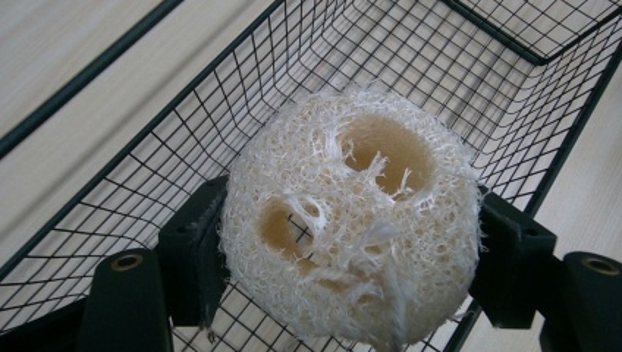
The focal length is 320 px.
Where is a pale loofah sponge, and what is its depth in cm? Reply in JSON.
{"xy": [351, 233], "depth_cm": 6.0}
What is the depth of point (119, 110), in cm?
20.9
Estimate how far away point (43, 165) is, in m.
0.197
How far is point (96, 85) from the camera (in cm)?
21.1
